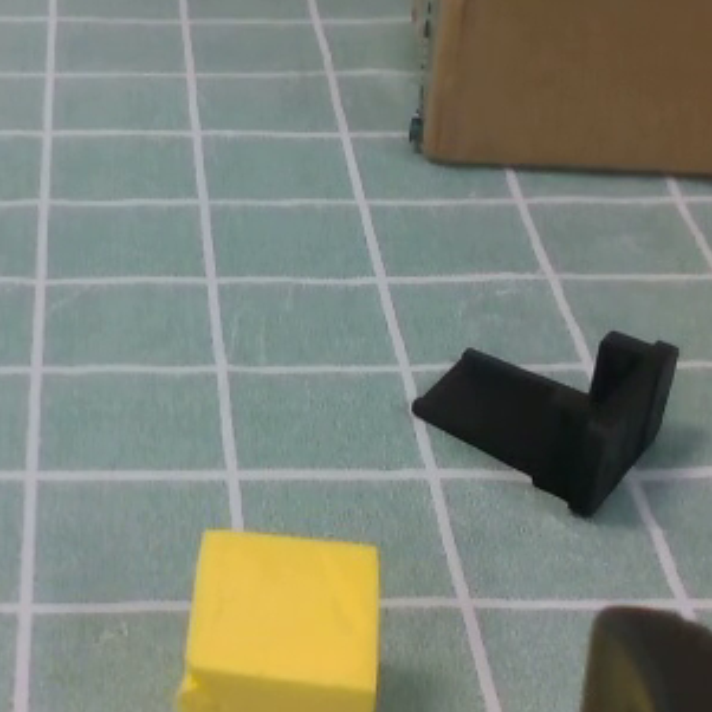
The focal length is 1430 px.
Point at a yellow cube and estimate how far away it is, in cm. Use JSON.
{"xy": [282, 656], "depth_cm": 25.7}
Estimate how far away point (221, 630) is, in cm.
26.1
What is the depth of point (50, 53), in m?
0.501
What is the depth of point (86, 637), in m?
0.305
